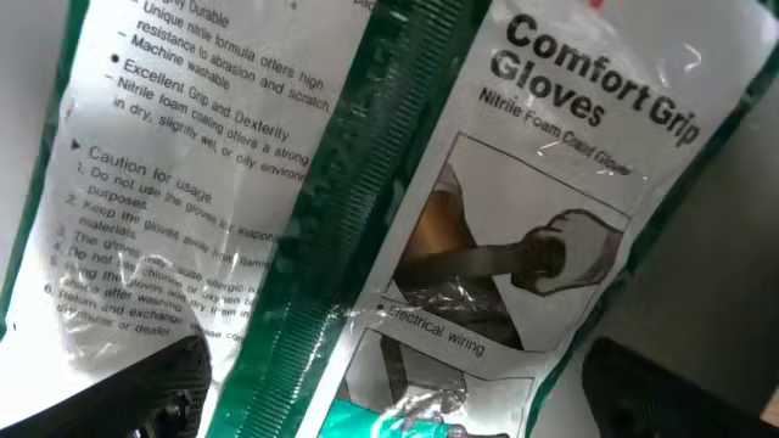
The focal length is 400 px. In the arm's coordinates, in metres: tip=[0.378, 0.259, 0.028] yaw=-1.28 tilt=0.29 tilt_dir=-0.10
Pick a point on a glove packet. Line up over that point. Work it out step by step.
Glove packet: pixel (488, 208)
Going straight down, the gripper lands at: (386, 345)
Offset right in the image ≈ 0.024 m
Offset up in the image ≈ 0.036 m
Image right, in the arm's axes = (cos(yaw), sin(yaw)) = (cos(-1.28), sin(-1.28)) = (0.287, -0.958)
Image up, in the arm's axes = (-sin(yaw), cos(yaw)) = (0.958, 0.287)
Move = offset right × image right + offset up × image up = 0.024 × (0.287, -0.958) + 0.036 × (0.958, 0.287) = (0.041, -0.013) m
Target = tip + move = (0.378, 0.259) + (0.041, -0.013) = (0.419, 0.246) m
Distance to move = √(0.041² + (-0.013)²) = 0.043 m
Lined up already (within 0.02 m)? 0.043 ≥ 0.02, so no
